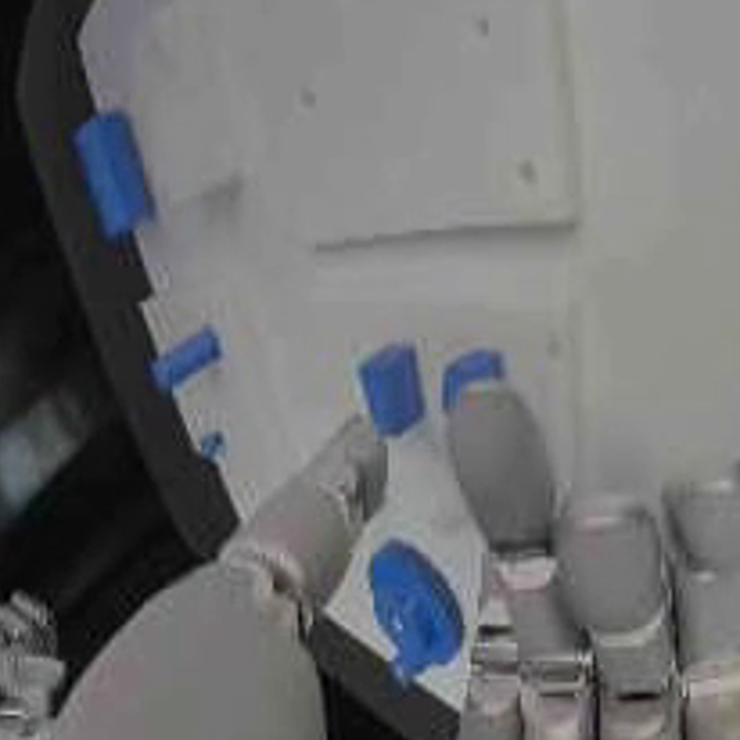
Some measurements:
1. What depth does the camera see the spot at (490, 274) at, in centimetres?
The camera is 14.0 cm from the spot at (490, 274).
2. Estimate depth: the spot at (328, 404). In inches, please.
Roughly 9.1 in from the viewpoint.
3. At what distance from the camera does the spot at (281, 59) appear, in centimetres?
About 16.8 cm.
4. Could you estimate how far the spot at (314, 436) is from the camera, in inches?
I'd estimate 10.1 in.
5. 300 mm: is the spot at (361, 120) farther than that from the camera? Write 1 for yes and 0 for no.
0
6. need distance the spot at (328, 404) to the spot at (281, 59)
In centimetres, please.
Looks like 11.9 cm.
